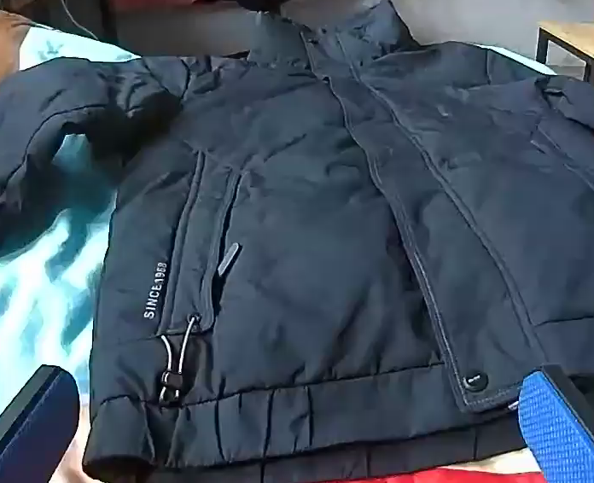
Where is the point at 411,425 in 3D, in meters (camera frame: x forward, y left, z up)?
(0.262, -0.061, -0.098)

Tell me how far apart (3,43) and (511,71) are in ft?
2.434

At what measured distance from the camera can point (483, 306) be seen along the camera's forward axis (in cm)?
29.9

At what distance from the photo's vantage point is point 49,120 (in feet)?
1.418

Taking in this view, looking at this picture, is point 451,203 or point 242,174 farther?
point 242,174

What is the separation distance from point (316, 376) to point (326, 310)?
0.135ft

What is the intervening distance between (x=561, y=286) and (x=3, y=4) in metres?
1.098

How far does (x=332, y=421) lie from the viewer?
0.263 meters

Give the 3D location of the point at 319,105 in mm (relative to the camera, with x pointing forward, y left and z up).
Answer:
(561, -25, 149)

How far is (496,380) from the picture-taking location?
0.875ft

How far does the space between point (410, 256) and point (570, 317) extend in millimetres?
111

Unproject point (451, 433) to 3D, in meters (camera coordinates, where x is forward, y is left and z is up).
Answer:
(0.270, -0.085, -0.107)

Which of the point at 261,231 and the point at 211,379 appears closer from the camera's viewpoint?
the point at 211,379

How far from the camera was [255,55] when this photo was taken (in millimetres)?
720

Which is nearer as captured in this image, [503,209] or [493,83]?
[503,209]

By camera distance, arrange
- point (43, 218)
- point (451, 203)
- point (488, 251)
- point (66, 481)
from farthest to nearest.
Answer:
point (43, 218) > point (451, 203) > point (488, 251) > point (66, 481)

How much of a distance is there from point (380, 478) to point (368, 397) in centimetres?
4.5

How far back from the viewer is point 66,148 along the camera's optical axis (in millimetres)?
500

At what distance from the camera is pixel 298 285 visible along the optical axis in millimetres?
314

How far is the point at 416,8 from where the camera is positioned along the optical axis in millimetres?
2018

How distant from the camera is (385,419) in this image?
264 millimetres

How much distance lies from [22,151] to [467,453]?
1.418 ft

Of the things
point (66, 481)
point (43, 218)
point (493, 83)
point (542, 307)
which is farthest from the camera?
point (493, 83)
